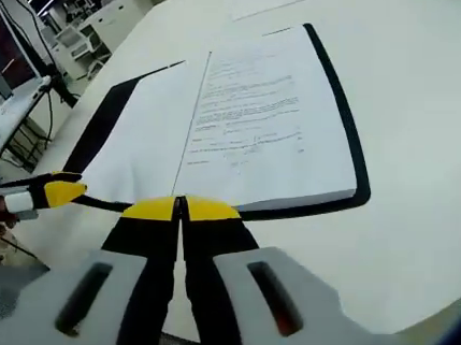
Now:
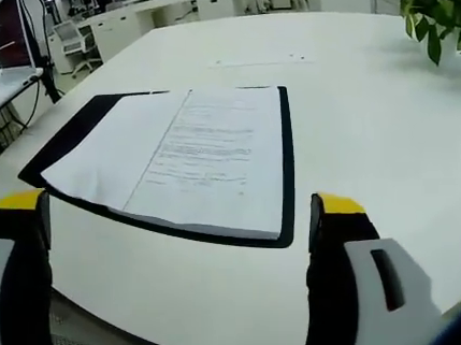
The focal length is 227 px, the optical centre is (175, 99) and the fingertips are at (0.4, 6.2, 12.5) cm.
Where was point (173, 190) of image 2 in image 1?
[222, 167]
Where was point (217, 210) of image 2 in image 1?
[279, 177]
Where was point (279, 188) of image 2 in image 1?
[342, 133]
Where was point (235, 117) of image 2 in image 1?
[268, 67]
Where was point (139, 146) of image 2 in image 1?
[170, 126]
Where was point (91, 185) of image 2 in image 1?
[129, 184]
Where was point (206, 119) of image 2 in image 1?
[237, 77]
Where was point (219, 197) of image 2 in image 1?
[277, 161]
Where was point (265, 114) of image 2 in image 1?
[300, 55]
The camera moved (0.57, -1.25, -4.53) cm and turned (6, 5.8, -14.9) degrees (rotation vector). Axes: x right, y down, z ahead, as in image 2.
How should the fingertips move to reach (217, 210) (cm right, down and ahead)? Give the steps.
Same point in image 1: (279, 177)
Lens distortion: too large to triangulate
Estimated depth ≈ 22.5 cm
Right of the camera ≈ 4.7 cm
Down from the camera ≈ 12.2 cm
Offset = (right, down, depth) - fingertips = (4.7, 12.2, 22.5) - (0.4, 6.2, 12.5) = (4.3, 6.0, 10.0) cm
Would closing now pinch that exact spot? no
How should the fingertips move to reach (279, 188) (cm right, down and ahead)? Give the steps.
Same point in image 1: (342, 133)
Lens distortion: too large to triangulate
Estimated depth ≈ 22.6 cm
Right of the camera ≈ 12.0 cm
Down from the camera ≈ 10.3 cm
Offset = (right, down, depth) - fingertips = (12.0, 10.3, 22.6) - (0.4, 6.2, 12.5) = (11.6, 4.1, 10.1) cm
Would closing now pinch that exact spot? no
